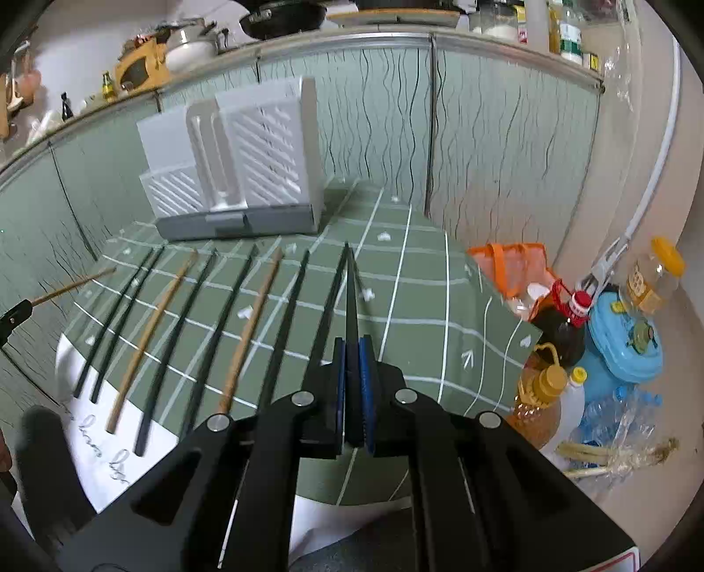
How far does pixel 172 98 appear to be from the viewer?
0.608 metres

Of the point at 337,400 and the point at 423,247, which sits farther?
the point at 423,247

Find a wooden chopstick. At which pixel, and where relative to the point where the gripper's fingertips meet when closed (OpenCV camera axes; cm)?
(148, 331), offset (-19.9, 1.2, 8.1)

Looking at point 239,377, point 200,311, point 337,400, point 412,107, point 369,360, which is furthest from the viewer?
point 412,107

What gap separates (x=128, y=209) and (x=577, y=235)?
54.08 inches

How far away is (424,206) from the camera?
0.685 m

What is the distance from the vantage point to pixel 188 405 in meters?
0.165

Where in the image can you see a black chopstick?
(351,304)

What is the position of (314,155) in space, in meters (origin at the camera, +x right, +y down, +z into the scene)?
(-0.040, -0.148, 0.289)

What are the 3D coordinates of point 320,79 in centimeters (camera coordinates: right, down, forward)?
(-7.1, -49.9, 52.8)

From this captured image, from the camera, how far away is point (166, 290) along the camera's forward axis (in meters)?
0.259

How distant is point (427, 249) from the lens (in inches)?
11.39

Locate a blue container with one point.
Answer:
(625, 348)

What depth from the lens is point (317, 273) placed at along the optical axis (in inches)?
10.55

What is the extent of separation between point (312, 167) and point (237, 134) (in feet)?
0.305

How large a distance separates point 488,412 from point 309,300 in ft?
0.626

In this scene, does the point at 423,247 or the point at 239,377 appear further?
the point at 423,247

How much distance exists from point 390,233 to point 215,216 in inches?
8.48

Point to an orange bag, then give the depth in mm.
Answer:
(511, 273), 563 mm

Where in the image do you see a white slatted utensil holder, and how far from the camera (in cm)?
(247, 159), 25.8 cm

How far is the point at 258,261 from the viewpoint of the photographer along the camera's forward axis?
0.938ft

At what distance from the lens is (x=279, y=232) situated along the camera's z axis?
0.315 metres
